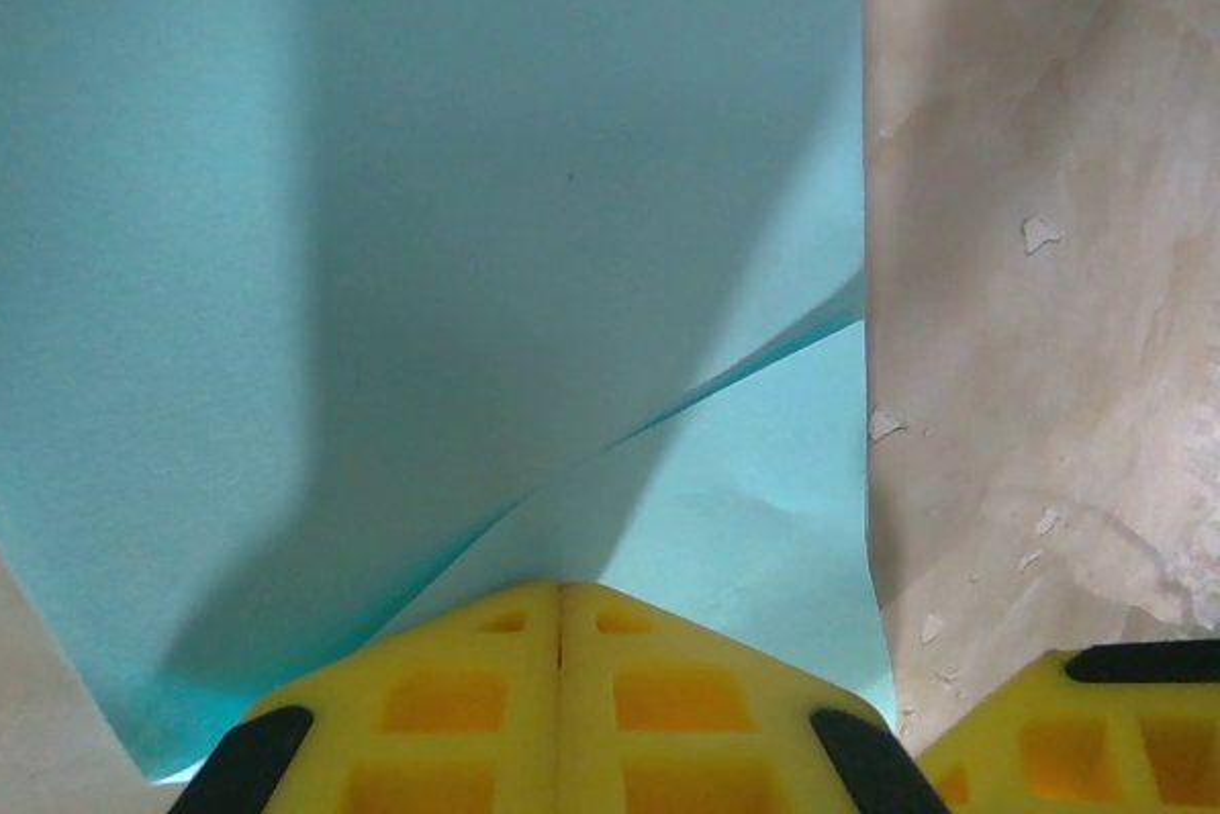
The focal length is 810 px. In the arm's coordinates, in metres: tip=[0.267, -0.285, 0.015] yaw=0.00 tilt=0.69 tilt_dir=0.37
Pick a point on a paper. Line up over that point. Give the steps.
Paper: pixel (368, 170)
Spot straight below the gripper: (551, 617)
Offset right in the picture ≈ -0.021 m
Offset up in the picture ≈ 0.052 m
Picture right, in the arm's axes = (cos(yaw), sin(yaw)) = (cos(0.00), sin(0.00)) = (1.000, 0.000)
Picture up, in the arm's axes = (-sin(yaw), cos(yaw)) = (0.000, 1.000)
Move = offset right * picture right + offset up * picture up = -0.021 * (1.000, 0.000) + 0.052 * (0.000, 1.000) = (-0.021, 0.052) m
Target = tip + move = (0.267, -0.285) + (-0.021, 0.052) = (0.246, -0.233) m
Distance to move = sqrt((-0.021)^2 + 0.052^2) = 0.056 m
Lined up to begin with (within 0.02 m)? 0.056 >= 0.02, so no
